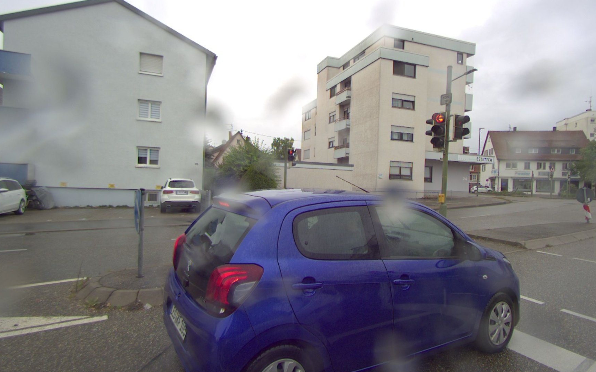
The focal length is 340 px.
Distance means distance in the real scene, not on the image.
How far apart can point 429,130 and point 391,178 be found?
2255 cm

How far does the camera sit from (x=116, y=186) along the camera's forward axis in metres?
19.2

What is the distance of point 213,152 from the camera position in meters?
70.2

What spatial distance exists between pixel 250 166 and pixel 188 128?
6089mm

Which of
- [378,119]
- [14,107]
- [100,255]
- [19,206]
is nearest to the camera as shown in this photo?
[19,206]

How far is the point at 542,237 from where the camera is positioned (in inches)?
355

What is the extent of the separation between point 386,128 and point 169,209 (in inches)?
797

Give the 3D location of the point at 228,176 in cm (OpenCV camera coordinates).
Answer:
(-370, -51, 1806)

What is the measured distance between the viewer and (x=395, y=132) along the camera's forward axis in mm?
30476

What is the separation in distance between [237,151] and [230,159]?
60 cm

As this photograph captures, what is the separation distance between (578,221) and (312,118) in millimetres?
37571

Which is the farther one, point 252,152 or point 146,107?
point 146,107

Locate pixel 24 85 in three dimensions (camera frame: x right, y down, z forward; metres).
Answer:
(-14.31, -5.05, 17.55)

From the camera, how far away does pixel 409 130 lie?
30774 millimetres

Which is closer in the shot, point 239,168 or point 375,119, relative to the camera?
point 239,168

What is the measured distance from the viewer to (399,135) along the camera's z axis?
30527 millimetres

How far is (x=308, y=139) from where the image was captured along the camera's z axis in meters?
49.5

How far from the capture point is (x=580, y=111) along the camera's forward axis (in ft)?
231

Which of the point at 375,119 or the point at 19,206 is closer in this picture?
the point at 19,206

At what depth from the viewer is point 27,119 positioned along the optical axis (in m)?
17.0

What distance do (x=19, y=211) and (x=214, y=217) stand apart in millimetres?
15302

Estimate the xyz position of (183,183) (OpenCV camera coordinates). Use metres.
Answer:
(-5.38, -0.10, 15.91)

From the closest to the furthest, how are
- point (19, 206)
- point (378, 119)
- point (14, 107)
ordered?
point (19, 206), point (14, 107), point (378, 119)
